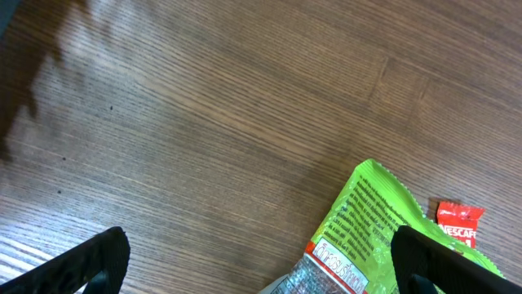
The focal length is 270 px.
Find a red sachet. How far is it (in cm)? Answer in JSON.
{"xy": [457, 216], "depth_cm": 20.4}
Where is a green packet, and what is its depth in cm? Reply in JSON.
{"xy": [376, 207], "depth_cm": 17.2}
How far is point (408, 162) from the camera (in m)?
0.203
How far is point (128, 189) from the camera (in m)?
0.178
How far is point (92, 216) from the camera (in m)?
0.176
